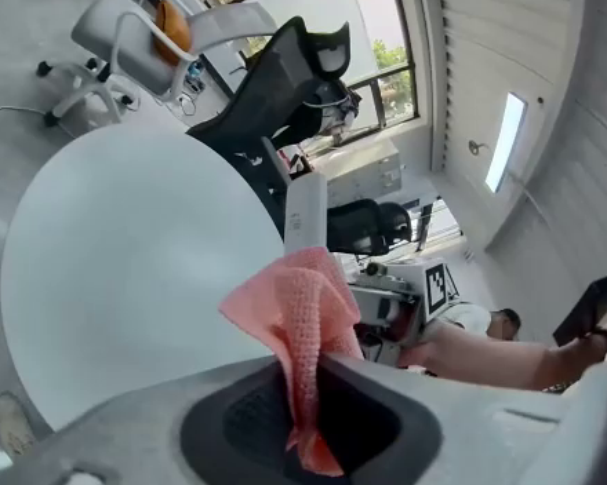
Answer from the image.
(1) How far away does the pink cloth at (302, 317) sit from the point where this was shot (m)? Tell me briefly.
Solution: Its depth is about 0.09 metres.
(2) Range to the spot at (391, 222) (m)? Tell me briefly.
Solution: 1.05 metres from the camera.
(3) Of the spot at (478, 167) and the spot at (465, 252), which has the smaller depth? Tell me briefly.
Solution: Should be the spot at (478, 167).
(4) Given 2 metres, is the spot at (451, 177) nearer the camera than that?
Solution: nope
